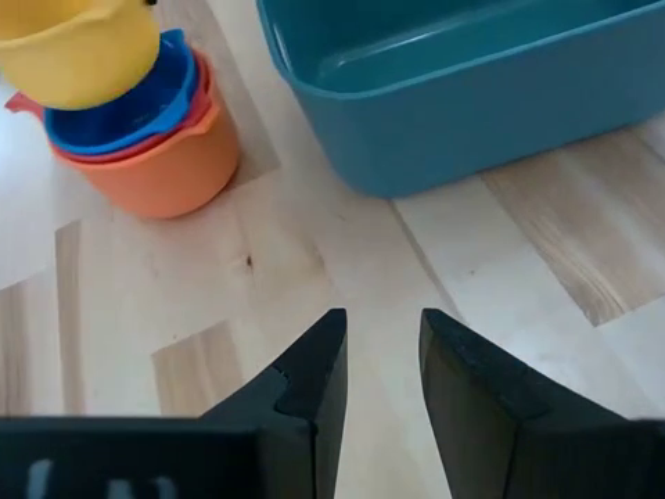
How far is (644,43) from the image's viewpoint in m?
0.159

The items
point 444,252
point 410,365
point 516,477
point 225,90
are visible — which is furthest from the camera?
point 225,90

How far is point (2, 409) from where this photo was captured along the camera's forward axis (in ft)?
0.668

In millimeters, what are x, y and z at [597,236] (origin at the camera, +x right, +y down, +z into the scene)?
(116, -6, 194)

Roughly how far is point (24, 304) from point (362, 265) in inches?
6.91

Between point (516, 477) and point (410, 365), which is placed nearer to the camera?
point (516, 477)

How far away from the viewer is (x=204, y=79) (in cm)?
20.8

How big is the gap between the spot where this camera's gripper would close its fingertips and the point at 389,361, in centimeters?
7.9

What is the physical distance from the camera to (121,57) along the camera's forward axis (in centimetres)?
17.6

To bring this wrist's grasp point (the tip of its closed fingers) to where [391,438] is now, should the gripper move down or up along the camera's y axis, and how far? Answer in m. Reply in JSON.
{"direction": "down", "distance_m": 0.052}

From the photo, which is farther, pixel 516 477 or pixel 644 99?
pixel 644 99

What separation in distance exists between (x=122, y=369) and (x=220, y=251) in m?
0.069

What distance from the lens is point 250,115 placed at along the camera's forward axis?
27.4 centimetres

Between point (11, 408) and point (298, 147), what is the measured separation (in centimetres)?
18.6

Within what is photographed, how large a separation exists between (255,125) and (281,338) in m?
0.136

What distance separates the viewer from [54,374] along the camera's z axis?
0.682 ft

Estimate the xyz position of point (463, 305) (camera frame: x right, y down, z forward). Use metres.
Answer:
(0.055, 0.024, 0.189)

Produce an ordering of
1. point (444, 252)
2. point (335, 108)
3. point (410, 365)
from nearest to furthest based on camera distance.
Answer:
point (335, 108) < point (410, 365) < point (444, 252)

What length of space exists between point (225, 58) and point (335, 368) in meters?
0.285

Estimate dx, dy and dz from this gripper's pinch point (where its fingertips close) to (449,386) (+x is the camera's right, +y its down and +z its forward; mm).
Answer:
(8, 6, -27)

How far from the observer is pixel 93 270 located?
0.236m

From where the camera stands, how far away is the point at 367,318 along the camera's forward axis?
0.636 feet

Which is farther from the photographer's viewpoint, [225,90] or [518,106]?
[225,90]

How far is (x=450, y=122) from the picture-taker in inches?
6.76

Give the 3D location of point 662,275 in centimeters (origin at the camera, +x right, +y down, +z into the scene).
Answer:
(13.5, 1.0, 18.0)

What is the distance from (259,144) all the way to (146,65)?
0.083 m

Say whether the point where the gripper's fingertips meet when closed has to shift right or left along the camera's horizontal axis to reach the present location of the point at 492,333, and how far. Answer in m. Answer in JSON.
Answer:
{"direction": "right", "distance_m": 0.052}
